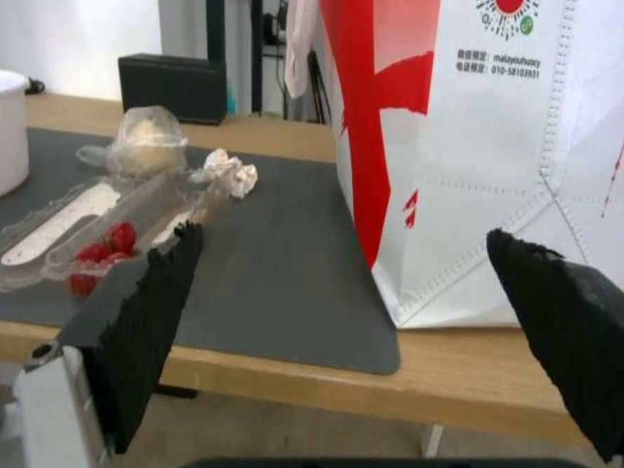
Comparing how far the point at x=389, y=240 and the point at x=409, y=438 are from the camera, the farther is the point at x=409, y=438.
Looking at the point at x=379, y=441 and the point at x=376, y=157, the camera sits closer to the point at x=376, y=157.
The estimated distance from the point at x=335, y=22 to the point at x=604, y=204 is 24.2 centimetres.
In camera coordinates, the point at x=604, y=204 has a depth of 25.5 centimetres.
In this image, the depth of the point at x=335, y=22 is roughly 30.6 centimetres.
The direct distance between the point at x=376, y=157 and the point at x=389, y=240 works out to 5.3 centimetres.
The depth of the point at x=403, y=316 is 28.5 centimetres.
